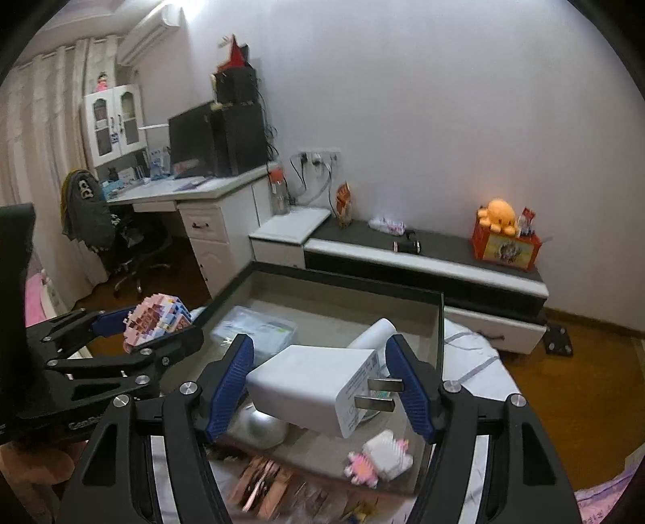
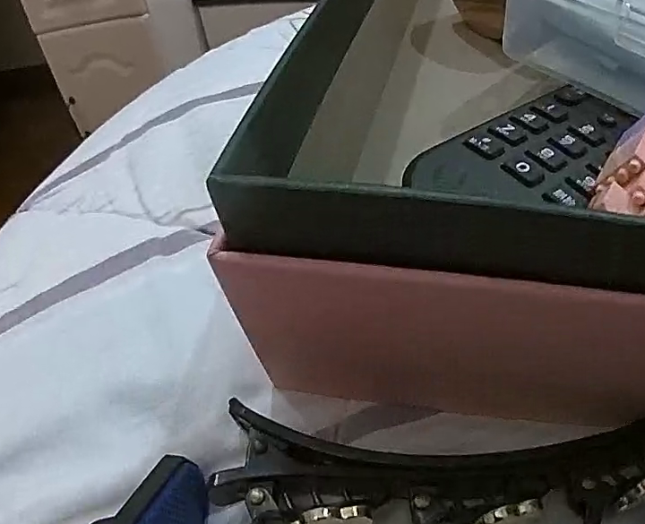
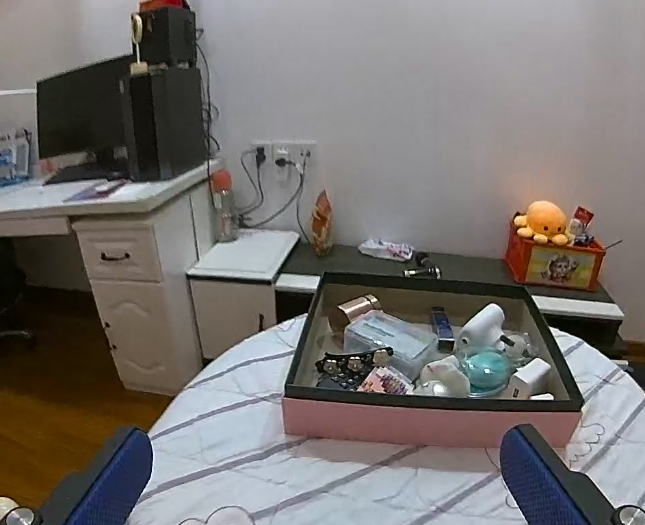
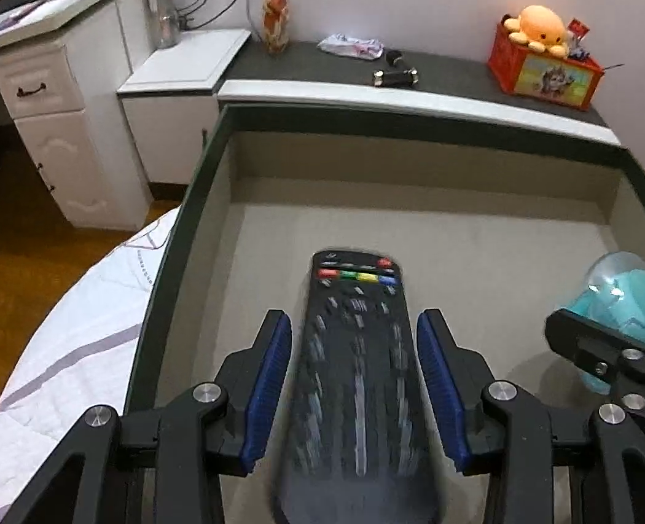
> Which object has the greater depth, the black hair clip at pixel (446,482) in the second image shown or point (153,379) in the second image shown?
point (153,379) in the second image shown
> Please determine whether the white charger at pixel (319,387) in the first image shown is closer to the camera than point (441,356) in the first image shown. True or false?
true
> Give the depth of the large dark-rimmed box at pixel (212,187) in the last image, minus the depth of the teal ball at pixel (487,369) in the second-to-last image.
-0.221 metres
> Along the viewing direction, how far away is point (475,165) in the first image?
0.936 metres
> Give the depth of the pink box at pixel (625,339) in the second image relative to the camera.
0.074 metres
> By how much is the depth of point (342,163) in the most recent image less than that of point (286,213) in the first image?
1.179 metres
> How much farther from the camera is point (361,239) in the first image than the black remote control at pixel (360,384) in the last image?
1.020 metres
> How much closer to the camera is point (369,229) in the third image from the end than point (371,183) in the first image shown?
1.145 metres
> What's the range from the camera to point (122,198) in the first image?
1.368 metres
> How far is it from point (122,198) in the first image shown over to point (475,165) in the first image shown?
2.272 metres
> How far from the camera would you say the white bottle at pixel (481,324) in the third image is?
0.454 metres
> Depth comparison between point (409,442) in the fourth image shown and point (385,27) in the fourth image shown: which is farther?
point (385,27) in the fourth image shown
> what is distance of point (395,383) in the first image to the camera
0.092 metres
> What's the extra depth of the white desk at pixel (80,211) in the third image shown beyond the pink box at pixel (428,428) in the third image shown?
0.795 metres
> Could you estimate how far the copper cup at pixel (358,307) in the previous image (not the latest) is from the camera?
0.497 metres
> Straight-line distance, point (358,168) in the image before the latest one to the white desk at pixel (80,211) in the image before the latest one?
0.968 metres
